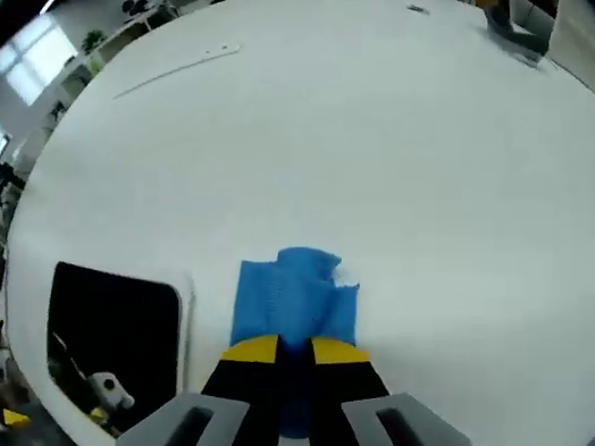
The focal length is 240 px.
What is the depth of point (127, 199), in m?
0.209
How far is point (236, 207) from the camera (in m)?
0.175
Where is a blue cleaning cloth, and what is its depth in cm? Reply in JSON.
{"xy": [290, 299], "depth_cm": 11.1}
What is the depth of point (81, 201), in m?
0.236
